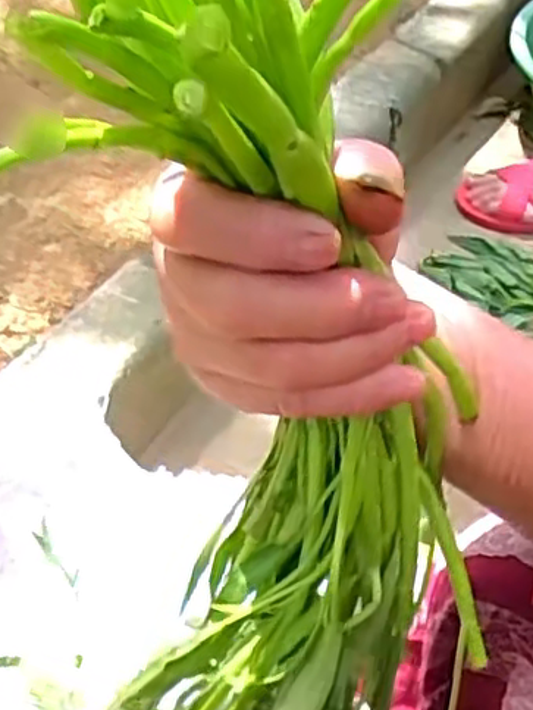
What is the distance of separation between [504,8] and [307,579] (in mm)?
1263

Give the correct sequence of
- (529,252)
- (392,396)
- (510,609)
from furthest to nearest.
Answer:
1. (529,252)
2. (510,609)
3. (392,396)

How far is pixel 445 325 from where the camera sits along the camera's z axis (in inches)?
12.20

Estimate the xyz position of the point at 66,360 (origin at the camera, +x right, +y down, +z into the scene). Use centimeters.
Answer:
(-18.7, 0.6, 86.2)

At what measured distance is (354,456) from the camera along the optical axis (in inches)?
10.60

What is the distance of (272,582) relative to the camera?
286mm

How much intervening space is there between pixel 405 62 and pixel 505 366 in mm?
1002

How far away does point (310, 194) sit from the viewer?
0.733 ft

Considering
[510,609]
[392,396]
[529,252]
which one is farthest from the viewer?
[529,252]

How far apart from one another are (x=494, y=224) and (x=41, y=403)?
66.0cm

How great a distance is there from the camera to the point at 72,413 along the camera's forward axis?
0.834m

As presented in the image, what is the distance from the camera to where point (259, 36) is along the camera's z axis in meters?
0.197

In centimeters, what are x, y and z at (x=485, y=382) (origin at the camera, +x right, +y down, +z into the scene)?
(7.5, 1.0, 30.7)

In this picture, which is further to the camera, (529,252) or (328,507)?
(529,252)

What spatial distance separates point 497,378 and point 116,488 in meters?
0.585

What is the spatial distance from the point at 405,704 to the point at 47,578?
1.325ft

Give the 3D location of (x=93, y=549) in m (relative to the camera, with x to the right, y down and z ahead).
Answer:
(-0.154, 0.173, 0.807)

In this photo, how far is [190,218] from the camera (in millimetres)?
228

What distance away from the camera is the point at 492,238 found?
1173 millimetres

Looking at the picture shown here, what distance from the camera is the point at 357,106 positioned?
1166mm

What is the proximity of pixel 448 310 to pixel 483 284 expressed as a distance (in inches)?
31.33
